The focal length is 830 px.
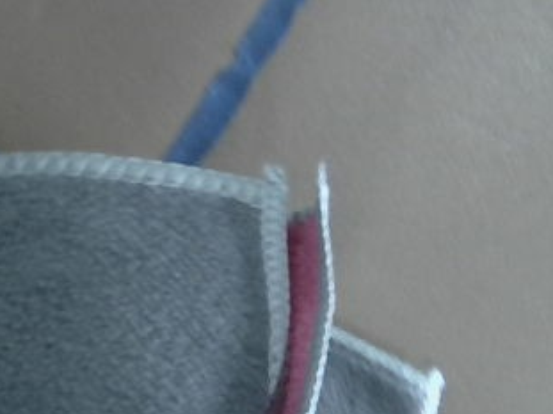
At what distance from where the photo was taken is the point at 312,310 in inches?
7.13

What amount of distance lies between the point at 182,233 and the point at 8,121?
0.065m

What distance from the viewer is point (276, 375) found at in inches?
6.97

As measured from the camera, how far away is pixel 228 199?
0.610 ft

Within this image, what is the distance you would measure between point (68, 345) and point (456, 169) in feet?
0.404

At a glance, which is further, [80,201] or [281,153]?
[281,153]

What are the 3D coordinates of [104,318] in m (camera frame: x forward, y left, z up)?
(0.176, 0.037, -0.024)

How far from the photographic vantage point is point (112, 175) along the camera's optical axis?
0.183m

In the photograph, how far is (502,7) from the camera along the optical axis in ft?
0.818

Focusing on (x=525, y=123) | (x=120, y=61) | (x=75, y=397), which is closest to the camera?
(x=75, y=397)

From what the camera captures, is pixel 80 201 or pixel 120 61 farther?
pixel 120 61

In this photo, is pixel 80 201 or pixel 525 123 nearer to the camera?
pixel 80 201

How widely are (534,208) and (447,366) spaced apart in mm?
52

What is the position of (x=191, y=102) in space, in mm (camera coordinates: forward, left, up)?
(225, 23, 29)

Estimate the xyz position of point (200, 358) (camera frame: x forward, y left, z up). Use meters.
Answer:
(0.176, 0.016, -0.033)

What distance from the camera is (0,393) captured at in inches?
6.86

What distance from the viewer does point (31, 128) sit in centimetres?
21.5

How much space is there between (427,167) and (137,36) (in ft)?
0.292

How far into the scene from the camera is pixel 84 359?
17.4 cm

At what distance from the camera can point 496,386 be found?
0.782ft

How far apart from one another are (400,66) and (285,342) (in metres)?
0.098

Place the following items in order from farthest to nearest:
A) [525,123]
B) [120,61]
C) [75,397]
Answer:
[525,123]
[120,61]
[75,397]

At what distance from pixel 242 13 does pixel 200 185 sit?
0.067 m
